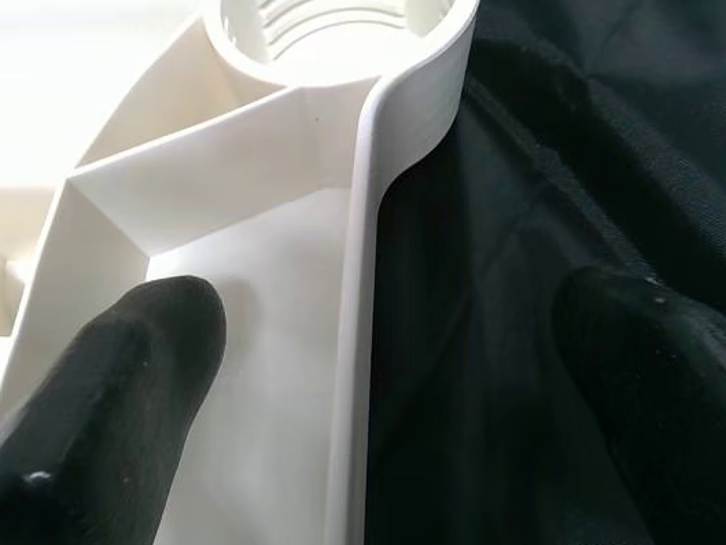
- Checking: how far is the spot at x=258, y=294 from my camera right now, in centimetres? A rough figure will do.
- roughly 12 centimetres
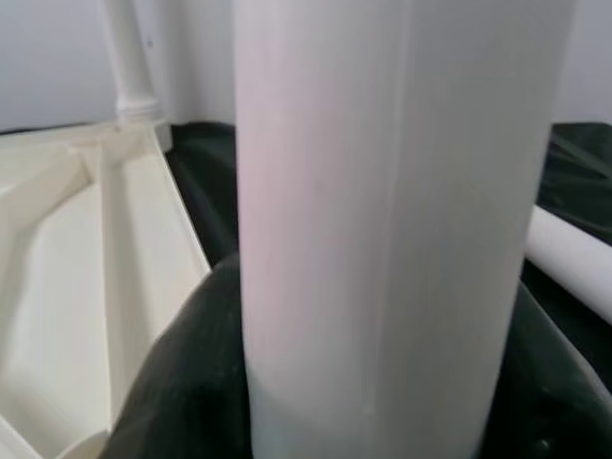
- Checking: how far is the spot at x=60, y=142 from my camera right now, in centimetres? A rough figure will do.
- roughly 45 centimetres
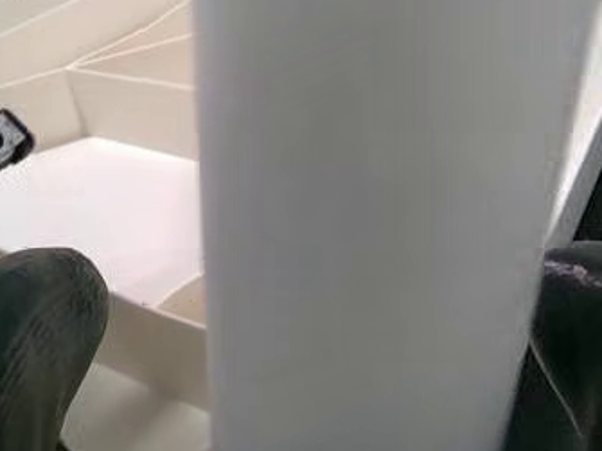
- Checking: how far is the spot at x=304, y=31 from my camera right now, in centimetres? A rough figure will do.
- roughly 6 centimetres
